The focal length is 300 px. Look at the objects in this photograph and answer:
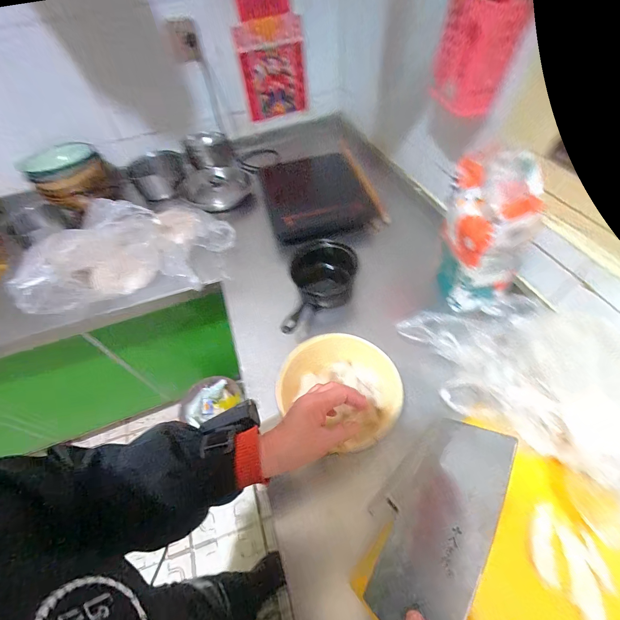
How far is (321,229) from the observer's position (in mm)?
776

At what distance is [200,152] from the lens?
1.01 meters

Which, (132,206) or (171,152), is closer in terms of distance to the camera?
(132,206)

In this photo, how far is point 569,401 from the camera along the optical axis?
0.39m

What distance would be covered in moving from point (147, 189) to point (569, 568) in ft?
4.14

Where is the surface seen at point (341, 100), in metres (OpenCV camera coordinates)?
(0.116, -0.781, 1.104)

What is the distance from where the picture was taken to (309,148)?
1211mm

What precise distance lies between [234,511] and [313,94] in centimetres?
151.5

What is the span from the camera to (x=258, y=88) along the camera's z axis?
3.206 feet

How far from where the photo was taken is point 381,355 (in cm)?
49.3

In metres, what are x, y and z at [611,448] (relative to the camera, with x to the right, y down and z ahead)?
(0.377, 0.173, 0.371)

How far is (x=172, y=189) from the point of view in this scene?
0.97 meters

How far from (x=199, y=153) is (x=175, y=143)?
0.254 ft

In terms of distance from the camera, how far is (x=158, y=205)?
0.94m

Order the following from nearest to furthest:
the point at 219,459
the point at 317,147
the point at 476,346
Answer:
the point at 219,459 < the point at 476,346 < the point at 317,147

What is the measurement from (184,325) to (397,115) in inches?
37.42

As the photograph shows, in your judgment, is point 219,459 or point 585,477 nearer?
point 219,459

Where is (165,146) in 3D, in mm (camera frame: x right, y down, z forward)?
(-485, -549, 995)

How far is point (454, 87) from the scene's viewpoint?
0.53m

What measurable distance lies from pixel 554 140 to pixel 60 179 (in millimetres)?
1185

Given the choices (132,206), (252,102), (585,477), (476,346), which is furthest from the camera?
(252,102)

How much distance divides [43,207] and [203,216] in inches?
19.84

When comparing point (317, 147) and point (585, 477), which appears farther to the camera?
point (317, 147)
